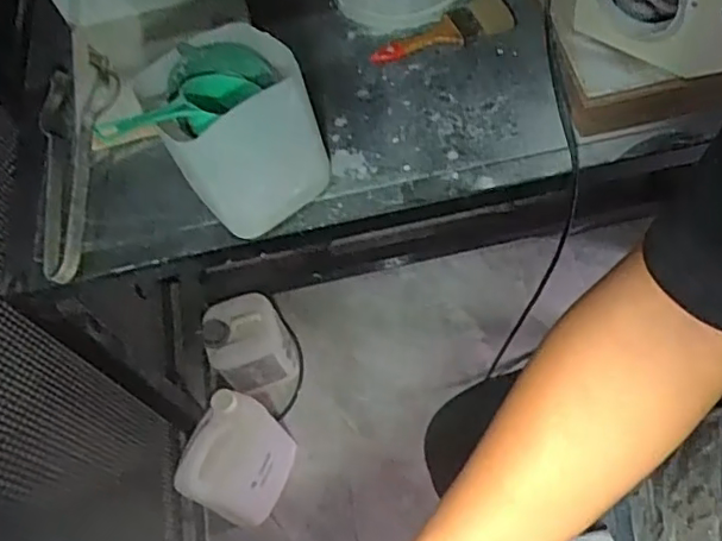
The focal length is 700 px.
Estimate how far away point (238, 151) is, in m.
0.708
